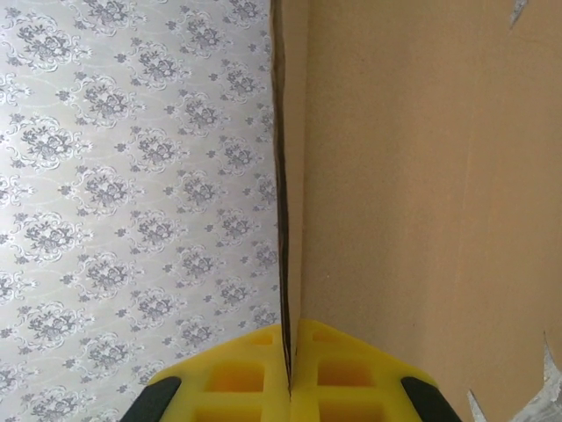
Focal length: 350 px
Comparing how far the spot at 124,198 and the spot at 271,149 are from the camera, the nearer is the spot at 124,198.
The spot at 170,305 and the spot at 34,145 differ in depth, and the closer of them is the spot at 34,145.
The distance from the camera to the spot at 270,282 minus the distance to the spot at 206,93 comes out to 10.7 centimeters.
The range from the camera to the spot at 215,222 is 55.4 centimeters.
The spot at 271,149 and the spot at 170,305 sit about 30.0 centimeters from each other.
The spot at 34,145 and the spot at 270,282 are 40.7 centimeters apart.
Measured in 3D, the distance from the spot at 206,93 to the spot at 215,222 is 19.9 centimeters.
